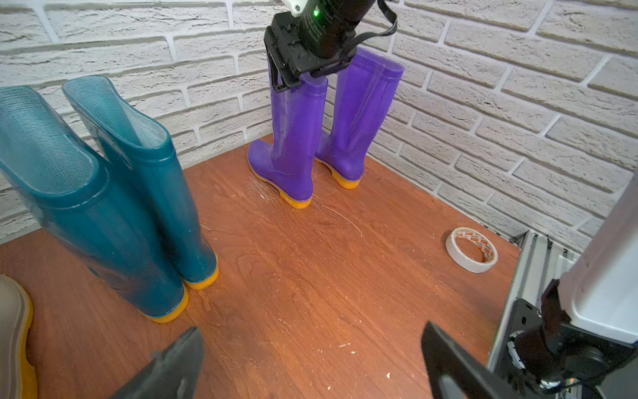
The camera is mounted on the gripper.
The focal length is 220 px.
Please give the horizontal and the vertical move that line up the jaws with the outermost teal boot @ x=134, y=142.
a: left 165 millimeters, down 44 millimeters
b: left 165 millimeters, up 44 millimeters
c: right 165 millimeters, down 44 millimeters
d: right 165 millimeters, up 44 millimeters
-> b
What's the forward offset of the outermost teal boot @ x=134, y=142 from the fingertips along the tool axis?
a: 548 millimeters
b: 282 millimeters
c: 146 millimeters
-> c
